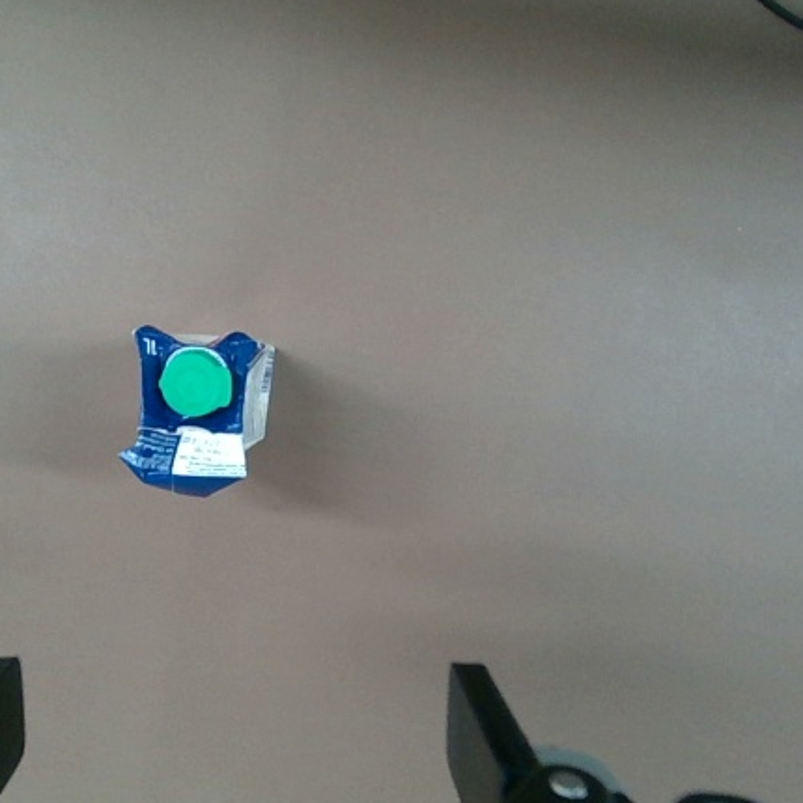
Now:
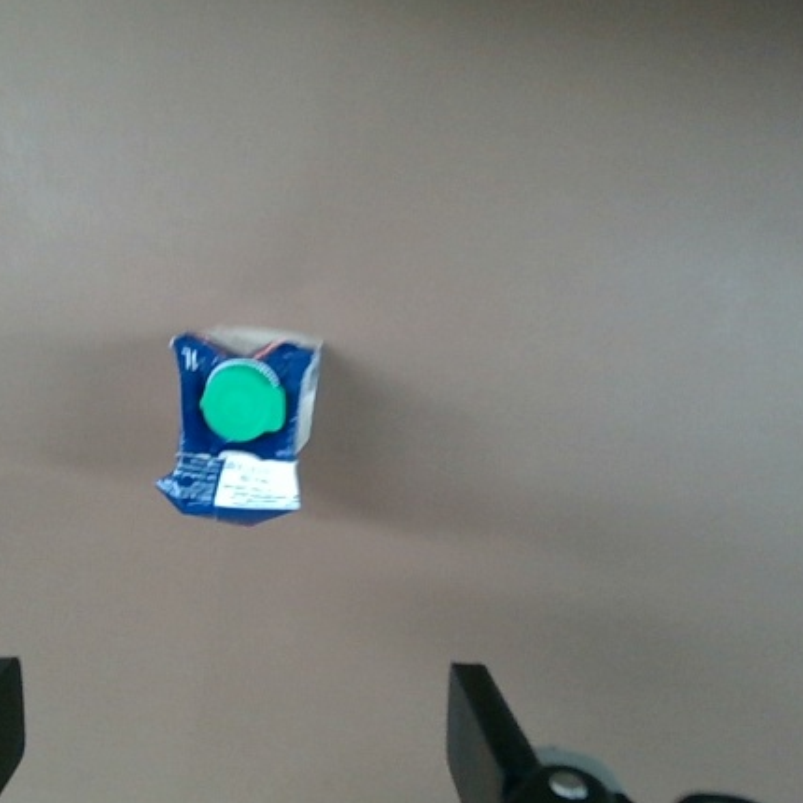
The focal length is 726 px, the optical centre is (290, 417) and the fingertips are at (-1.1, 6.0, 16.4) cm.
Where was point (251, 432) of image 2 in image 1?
[204, 408]
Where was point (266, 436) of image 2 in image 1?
[217, 411]
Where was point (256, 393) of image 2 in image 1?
[208, 373]
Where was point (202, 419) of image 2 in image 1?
[161, 397]
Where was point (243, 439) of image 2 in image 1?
[197, 415]
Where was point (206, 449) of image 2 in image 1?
[164, 425]
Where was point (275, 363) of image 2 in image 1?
[225, 349]
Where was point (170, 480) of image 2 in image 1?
[132, 452]
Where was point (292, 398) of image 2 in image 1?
[240, 378]
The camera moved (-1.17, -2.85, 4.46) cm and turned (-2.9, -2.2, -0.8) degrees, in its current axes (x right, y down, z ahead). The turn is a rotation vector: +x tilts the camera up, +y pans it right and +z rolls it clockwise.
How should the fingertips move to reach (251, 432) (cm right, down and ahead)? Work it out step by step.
Same point in image 1: (204, 408)
Lens distortion: small
Without the rotation = (204, 408) rotated by (2.9, 2.2, 0.8) degrees = (232, 370)
Shift in y = 370 - 432 = -62 px
Pixels from centre = 370 - 417 = -47 px
Depth = (focal length × move down - pixels from centre × move ahead) / shift = (726 × (-2.85) - (-47) × 4.46) / (-62) = (-2069.1 - (-209.62)) / (-62) = -1859.48 / (-62) = 30.0 cm
Right of the camera = (x - centre x) × depth / focal length = (251 - 290) × 30.0 / 726 = -1.6 cm
Down from the camera = (y - centre y) × depth / focal length = (432 - 417) × 30.0 / 726 = 0.6 cm
From the fingertips = (right, down, depth) - fingertips = (-1.6, 0.6, 30.0) - (-1.1, 6.0, 16.4) = (-0.5, -5.4, 13.6) cm
Would closing now pinch that exact spot? no
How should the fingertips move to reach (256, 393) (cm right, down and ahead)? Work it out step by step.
Same point in image 1: (208, 373)
Lens distortion: small
Without the rotation = (208, 373) rotated by (2.9, 2.2, 0.8) degrees = (237, 335)
Shift in y = 335 - 393 = -58 px
Pixels from centre = 335 - 417 = -82 px
Depth = (focal length × move down - pixels from centre × move ahead) / shift = (726 × (-2.85) - (-82) × 4.46) / (-58) = (-2069.1 - (-365.72)) / (-58) = -1703.38 / (-58) = 29.4 cm
Right of the camera = (x - centre x) × depth / focal length = (256 - 290) × 29.4 / 726 = -1.4 cm
Down from the camera = (y - centre y) × depth / focal length = (393 - 417) × 29.4 / 726 = -1.0 cm
From the fingertips = (right, down, depth) - fingertips = (-1.4, -1.0, 29.4) - (-1.1, 6.0, 16.4) = (-0.3, -7.0, 13.0) cm
Would closing now pinch that exact spot? no
